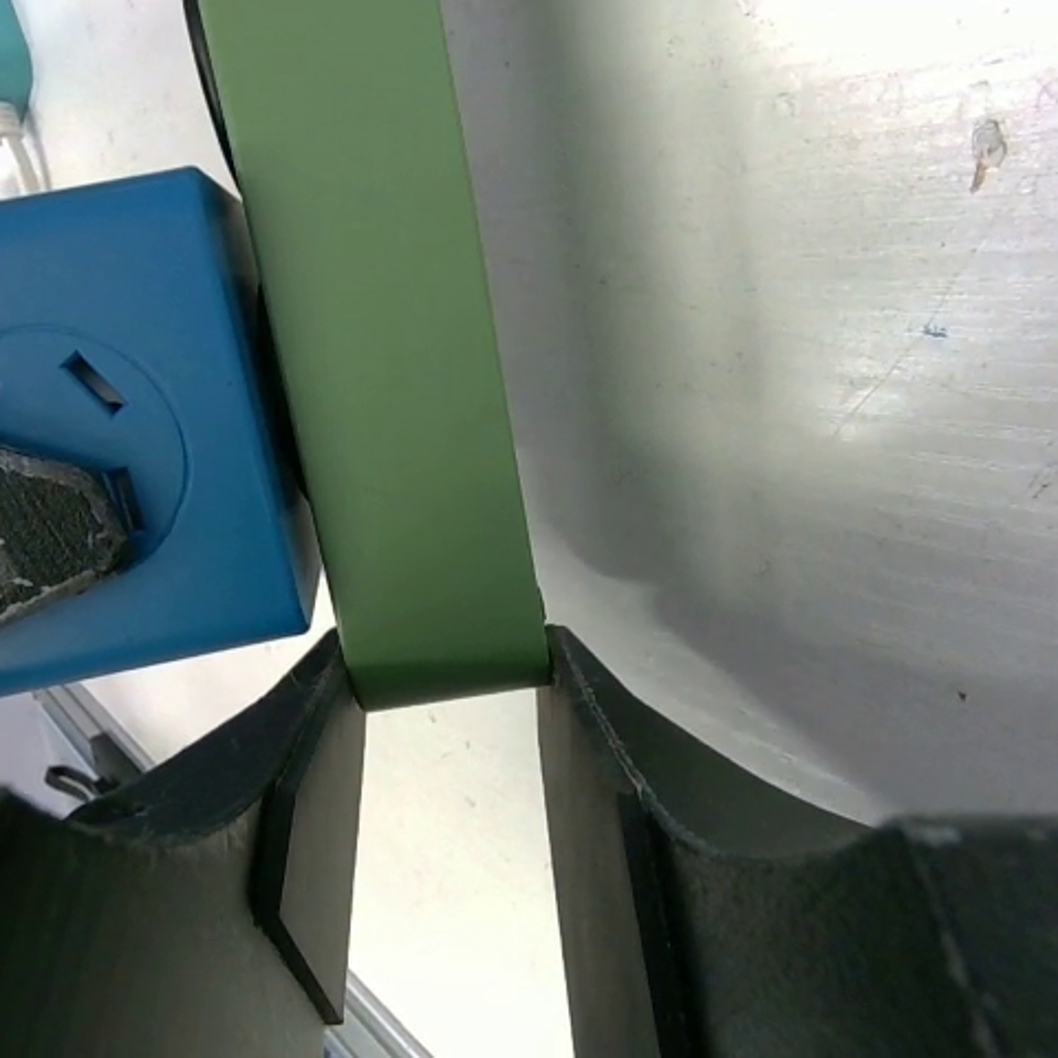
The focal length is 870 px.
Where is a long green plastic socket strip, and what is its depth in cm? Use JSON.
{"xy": [342, 126], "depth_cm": 10.3}
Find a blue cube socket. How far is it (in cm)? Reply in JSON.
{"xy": [67, 325], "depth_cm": 9.9}
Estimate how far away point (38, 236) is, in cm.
9.6
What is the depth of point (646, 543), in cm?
15.3
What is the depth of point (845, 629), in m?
0.13
